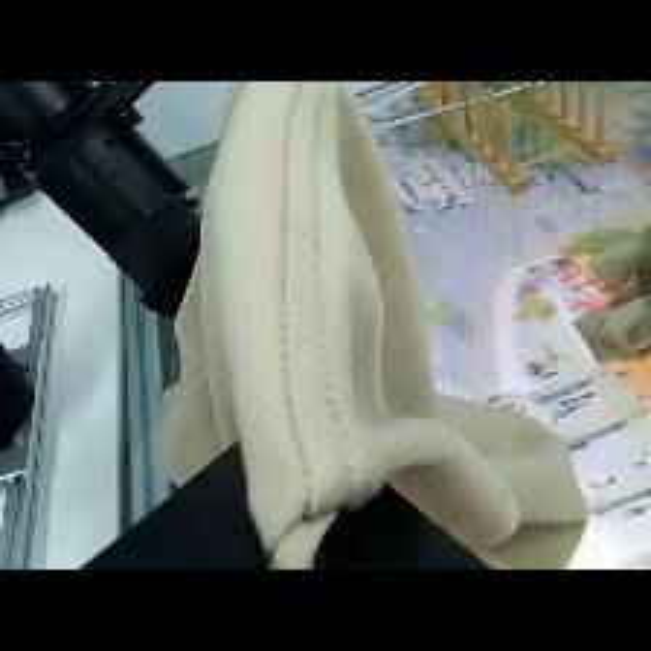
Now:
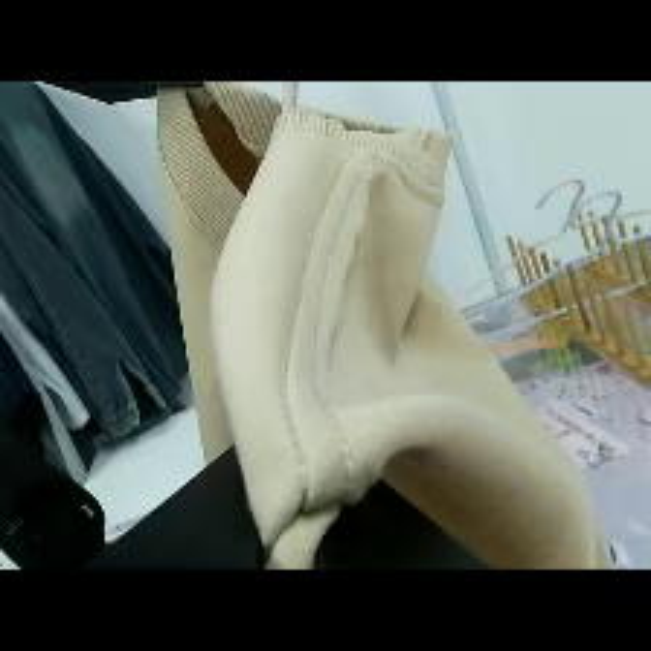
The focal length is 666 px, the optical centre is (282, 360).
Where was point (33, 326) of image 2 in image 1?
out of view
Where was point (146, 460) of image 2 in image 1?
[13, 240]
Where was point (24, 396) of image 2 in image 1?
out of view
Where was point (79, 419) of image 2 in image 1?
out of view
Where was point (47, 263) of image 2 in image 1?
out of view
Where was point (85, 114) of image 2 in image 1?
out of view
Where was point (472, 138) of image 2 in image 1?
out of view
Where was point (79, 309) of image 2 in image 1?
out of view
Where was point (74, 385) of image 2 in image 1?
out of view
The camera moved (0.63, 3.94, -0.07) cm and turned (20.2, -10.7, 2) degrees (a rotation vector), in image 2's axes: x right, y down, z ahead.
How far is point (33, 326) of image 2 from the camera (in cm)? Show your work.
In image 1: out of view, so can't triangulate
Estimated depth: about 108.2 cm
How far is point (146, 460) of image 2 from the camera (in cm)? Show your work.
In image 1: (13, 240)
Lens distortion: small
Corrected for the turn = (13, 240) rotated by (-20.2, 10.7, -2) degrees = (150, 485)
Shift in y = 485 - 460 = 25 px
Pixels from centre = 485 - 360 = 125 px
Depth = (focal length * move down - pixels from centre * move ahead) / shift = (666 * 3.94 - 125 * (-0.07)) / 25 = (2624.04 - (-8.75)) / 25 = 2632.79 / 25 = 105.3 cm
